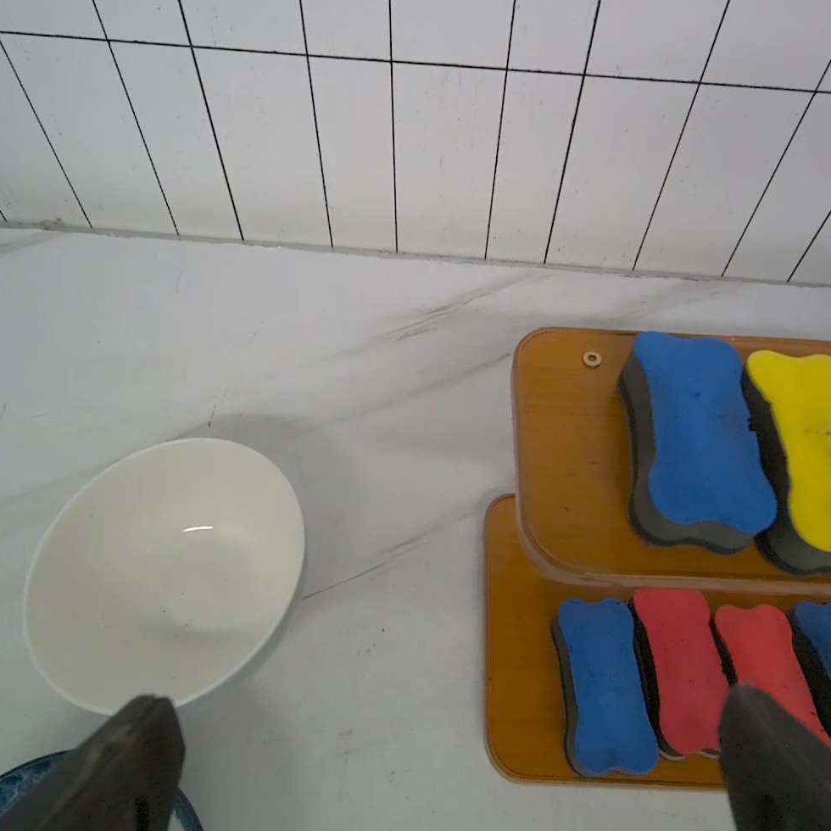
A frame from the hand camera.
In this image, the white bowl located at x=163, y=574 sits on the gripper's left.
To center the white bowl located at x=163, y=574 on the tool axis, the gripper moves 14 centimeters left and 13 centimeters down.
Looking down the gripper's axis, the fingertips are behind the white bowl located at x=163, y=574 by 17 centimeters.
